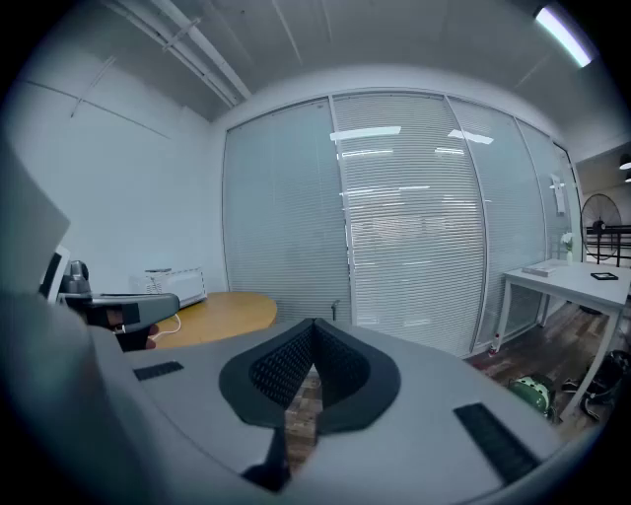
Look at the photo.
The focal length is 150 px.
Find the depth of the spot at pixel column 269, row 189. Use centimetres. Approximately 95.1 centimetres.
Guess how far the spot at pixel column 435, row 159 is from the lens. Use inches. Approximately 27.8 inches.
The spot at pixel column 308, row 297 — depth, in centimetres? Approximately 93.1 centimetres.
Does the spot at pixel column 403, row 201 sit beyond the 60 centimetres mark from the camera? Yes.
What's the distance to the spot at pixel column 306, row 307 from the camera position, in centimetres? Approximately 93.6 centimetres.
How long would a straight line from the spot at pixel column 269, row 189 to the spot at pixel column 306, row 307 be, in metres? Approximately 0.824 metres.
